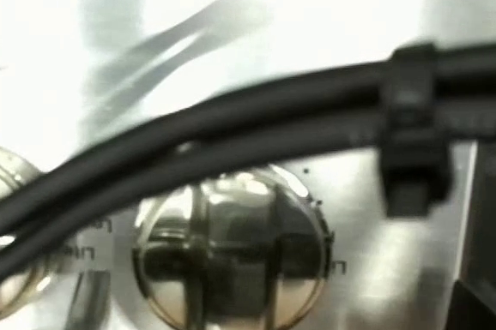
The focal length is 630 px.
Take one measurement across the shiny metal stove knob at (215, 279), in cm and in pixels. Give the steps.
Actual size ≈ 4.8 cm
Endpoints: (149, 302), (331, 242)
Size in pixels = √((331 − 149)² + (302 − 242)²) = 192 px
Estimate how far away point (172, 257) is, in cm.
15.6
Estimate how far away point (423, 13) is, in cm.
15.1
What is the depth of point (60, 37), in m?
0.161
